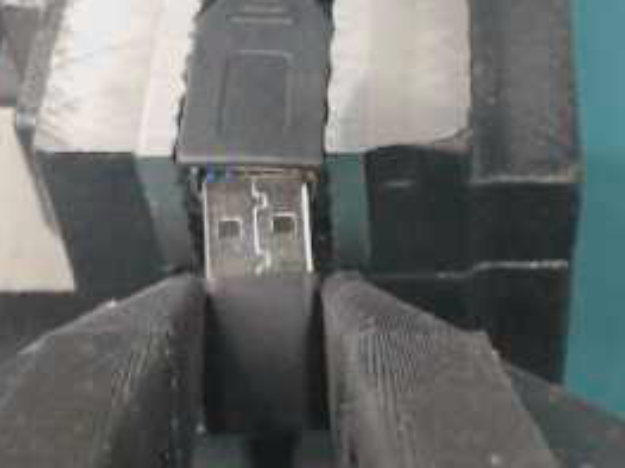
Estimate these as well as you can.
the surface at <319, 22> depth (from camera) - 0.200 m
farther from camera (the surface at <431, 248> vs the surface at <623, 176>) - The surface at <623, 176>
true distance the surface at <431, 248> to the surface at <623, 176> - 0.072 m
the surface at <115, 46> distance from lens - 0.200 m
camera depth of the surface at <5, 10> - 0.224 m
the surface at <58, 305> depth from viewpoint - 0.215 m
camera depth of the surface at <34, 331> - 0.219 m
